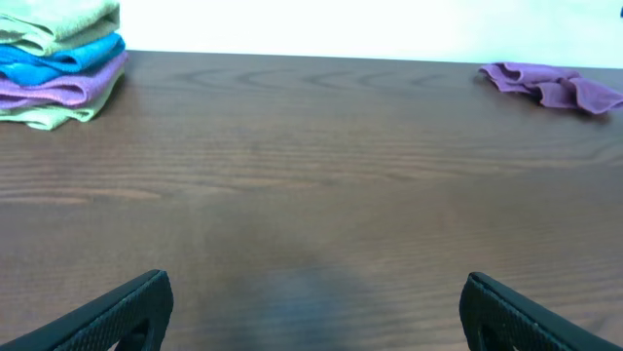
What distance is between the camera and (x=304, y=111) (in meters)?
0.451

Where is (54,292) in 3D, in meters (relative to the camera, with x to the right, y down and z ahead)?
(-0.185, 0.082, 0.223)

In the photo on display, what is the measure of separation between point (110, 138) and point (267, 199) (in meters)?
0.197

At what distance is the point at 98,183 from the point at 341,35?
0.482m

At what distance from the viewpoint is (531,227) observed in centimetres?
33.7

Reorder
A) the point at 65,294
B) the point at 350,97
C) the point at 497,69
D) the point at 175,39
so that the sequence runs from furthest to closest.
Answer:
1. the point at 497,69
2. the point at 175,39
3. the point at 350,97
4. the point at 65,294

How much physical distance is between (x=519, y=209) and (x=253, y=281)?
0.304 metres

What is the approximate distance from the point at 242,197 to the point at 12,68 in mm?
263

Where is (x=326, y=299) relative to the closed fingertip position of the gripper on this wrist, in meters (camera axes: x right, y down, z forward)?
(0.011, 0.063, 0.151)

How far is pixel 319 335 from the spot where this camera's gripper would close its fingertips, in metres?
0.154

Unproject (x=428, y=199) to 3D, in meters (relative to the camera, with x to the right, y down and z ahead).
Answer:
(0.127, 0.025, 0.348)

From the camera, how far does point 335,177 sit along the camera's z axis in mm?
354

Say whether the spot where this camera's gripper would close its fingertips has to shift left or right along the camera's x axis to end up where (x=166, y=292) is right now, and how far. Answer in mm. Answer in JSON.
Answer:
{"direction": "left", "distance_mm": 43}

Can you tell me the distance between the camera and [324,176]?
35.3 cm

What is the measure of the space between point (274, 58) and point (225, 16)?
105 mm

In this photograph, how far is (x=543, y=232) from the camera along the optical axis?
13.11 inches

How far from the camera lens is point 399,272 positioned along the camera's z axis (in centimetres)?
27.4

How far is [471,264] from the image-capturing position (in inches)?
11.42

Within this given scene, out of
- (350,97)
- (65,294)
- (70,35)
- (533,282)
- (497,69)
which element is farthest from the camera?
(497,69)

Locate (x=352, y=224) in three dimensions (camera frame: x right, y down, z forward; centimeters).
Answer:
(3.8, 4.7, 30.7)

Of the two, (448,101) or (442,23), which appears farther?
(442,23)

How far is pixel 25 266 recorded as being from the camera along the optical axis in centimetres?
23.4

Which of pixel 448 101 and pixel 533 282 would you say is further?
pixel 448 101

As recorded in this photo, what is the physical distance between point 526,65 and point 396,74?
9.98 inches

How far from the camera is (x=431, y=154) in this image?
0.414 m

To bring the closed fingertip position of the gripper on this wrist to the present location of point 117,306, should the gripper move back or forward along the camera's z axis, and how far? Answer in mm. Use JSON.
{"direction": "back", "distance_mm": 25}

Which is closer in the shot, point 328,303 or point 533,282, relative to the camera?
point 328,303
